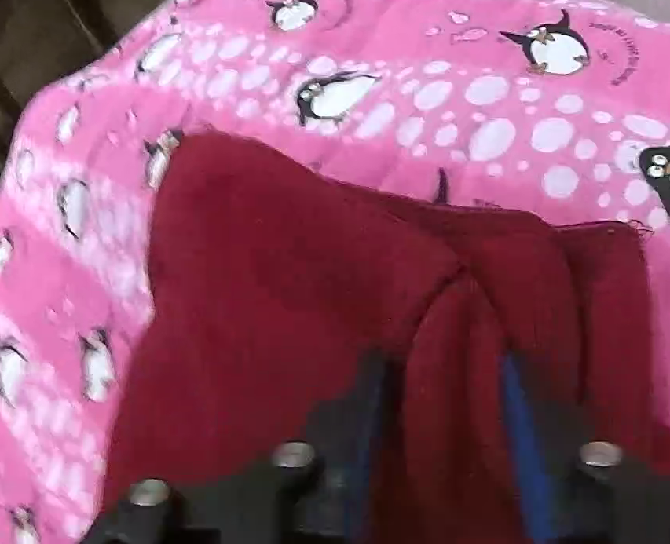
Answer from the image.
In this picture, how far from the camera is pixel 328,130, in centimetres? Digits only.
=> 24.2
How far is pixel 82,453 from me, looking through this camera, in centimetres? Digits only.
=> 25.3
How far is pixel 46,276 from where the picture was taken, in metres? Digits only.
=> 0.335
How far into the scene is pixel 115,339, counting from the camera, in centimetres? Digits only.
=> 28.0
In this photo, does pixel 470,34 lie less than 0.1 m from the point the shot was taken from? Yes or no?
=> no
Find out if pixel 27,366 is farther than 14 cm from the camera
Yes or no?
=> yes
